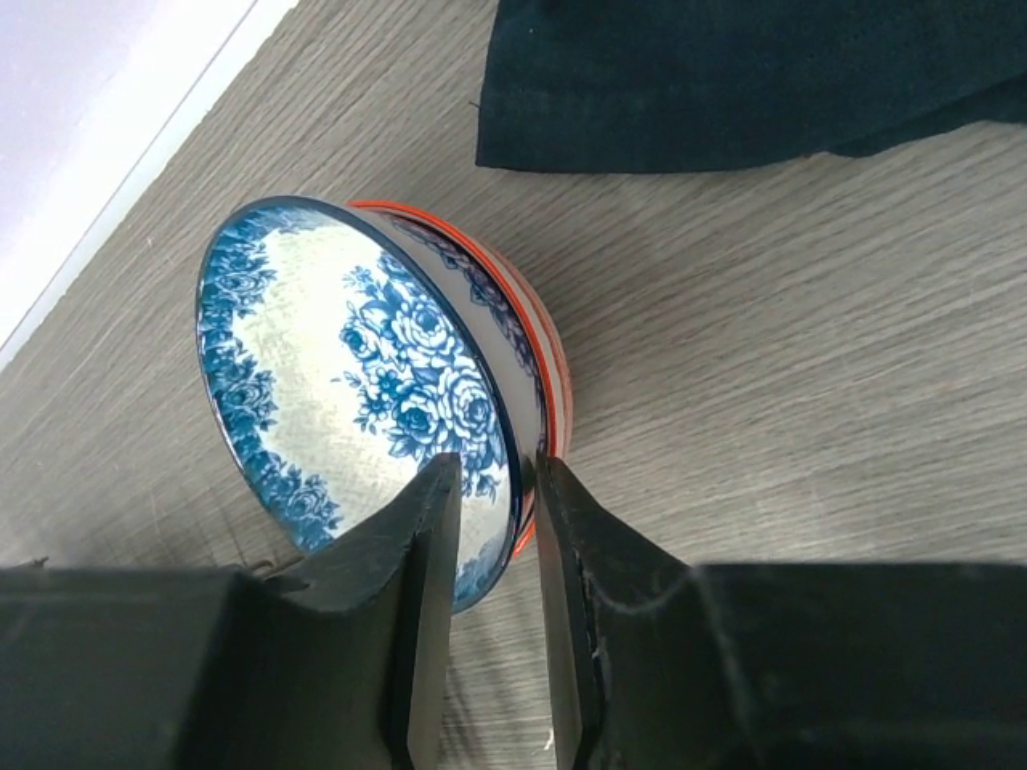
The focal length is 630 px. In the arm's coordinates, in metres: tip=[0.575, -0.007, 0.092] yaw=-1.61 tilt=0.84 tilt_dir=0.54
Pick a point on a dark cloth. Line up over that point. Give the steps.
Dark cloth: pixel (600, 87)
Where the gripper would land: (610, 408)
Error right in the picture: about -0.001 m
Error up in the picture: about 0.096 m
Picture right, in the arm's axes = (cos(yaw), sin(yaw)) = (cos(-1.61), sin(-1.61)) = (-0.039, -0.999)
Picture up, in the arm's axes = (-sin(yaw), cos(yaw)) = (0.999, -0.039)
Move = error right * picture right + error up * picture up = -0.001 * (-0.039, -0.999) + 0.096 * (0.999, -0.039) = (0.096, -0.003) m
Target = tip + move = (0.575, -0.007) + (0.096, -0.003) = (0.671, -0.010) m
Distance to move = sqrt(0.096^2 + (-0.003)^2) = 0.096 m
Already lined up (within 0.02 m)? 0.096 >= 0.02, so no
